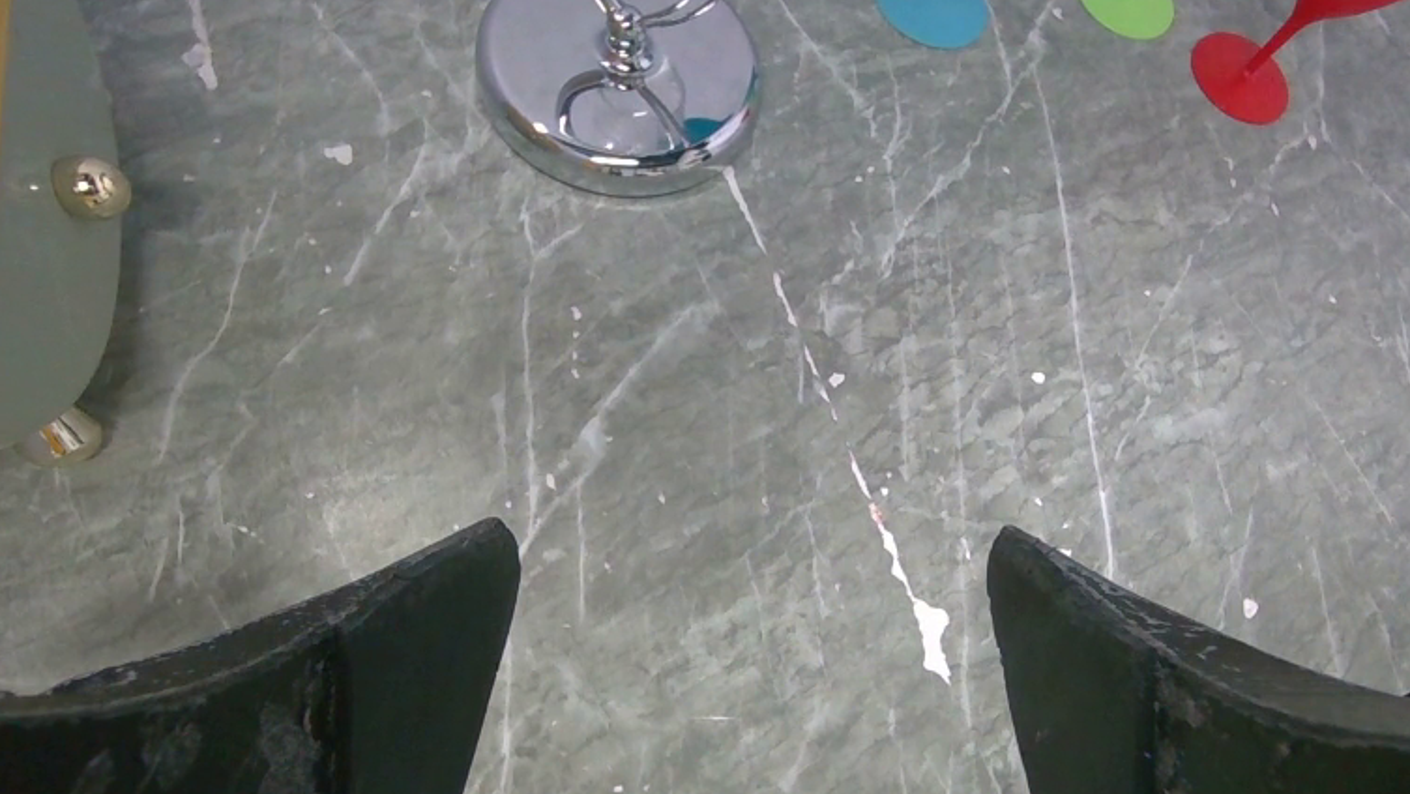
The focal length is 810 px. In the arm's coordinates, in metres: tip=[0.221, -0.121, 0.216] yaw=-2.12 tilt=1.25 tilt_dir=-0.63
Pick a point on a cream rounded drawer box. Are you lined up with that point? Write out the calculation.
Cream rounded drawer box: pixel (58, 197)
Spot straight below the gripper: (651, 651)
Error right in the picture ≈ -0.224 m
Error up in the picture ≈ 0.143 m
Picture right, in the arm's axes = (cos(yaw), sin(yaw)) = (cos(-2.12), sin(-2.12)) = (-0.522, -0.853)
Picture up, in the arm's axes = (-sin(yaw), cos(yaw)) = (0.853, -0.522)
Move = error right × picture right + error up × picture up = -0.224 × (-0.522, -0.853) + 0.143 × (0.853, -0.522) = (0.239, 0.116) m
Target = tip + move = (0.221, -0.121) + (0.239, 0.116) = (0.460, -0.005) m
Distance to move = √(0.239² + 0.116²) = 0.266 m
Lined up (within 0.02 m)? 0.266 ≥ 0.02, so no
